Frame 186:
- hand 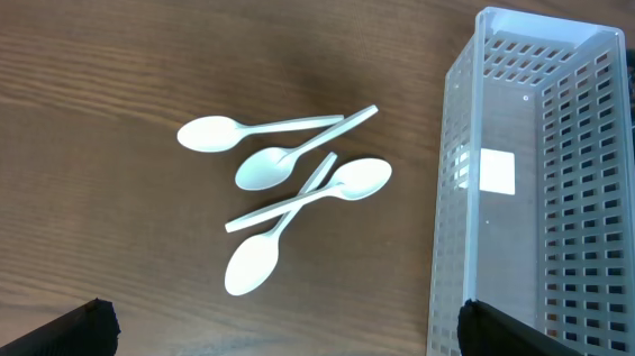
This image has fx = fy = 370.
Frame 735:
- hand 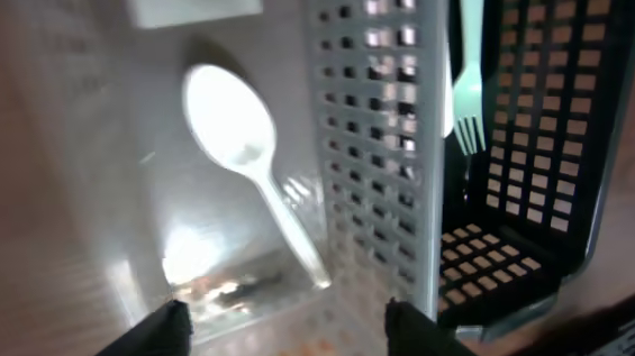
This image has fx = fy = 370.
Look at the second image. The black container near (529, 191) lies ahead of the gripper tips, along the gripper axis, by 14.1 centimeters.
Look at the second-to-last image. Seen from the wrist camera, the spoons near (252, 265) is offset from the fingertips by 2.7 centimeters left.
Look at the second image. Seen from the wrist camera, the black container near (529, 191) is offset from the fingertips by 16.2 centimeters right.
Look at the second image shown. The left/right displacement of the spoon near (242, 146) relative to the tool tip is 2.2 centimeters left.
